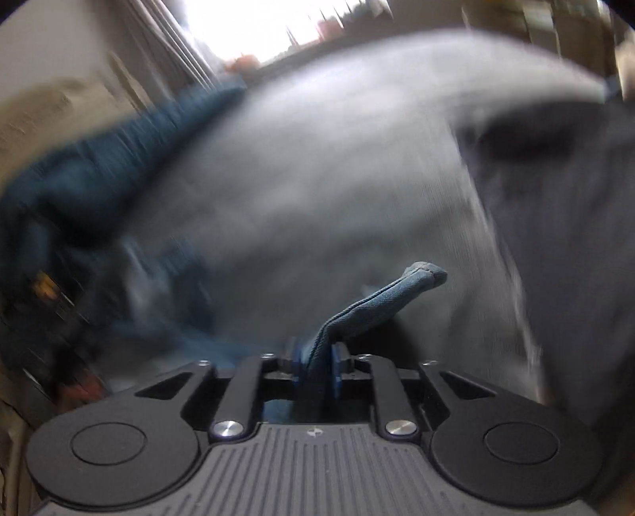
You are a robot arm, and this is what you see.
Between the blurred duvet at (99, 158) and the grey bedcover at (317, 178), how far is it? Answer in centimetres. Answer in JSON.
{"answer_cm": 79.0}
depth of the blurred duvet at (99, 158)
Answer in centimetres. Answer in JSON.
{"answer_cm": 72.4}
Would you say the point at (107, 126) or the grey bedcover at (317, 178) is farther from the camera? Answer in JSON.
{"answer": "point at (107, 126)"}
Measure the straight-line distance from the point at (332, 303) to the point at (432, 410). Answer in centimetres. Answer in JSON.
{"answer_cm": 22.8}
I'd like the distance from the camera to the point at (281, 392). Answer in centimetres. Answer in JSON.
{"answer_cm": 9.3}
camera to the point at (77, 171) distance pls
Answer in centimetres. Answer in JSON.
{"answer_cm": 67.6}
The point at (224, 374) is how far from the camera? Answer in centimetres. Answer in JSON.
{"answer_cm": 8.7}
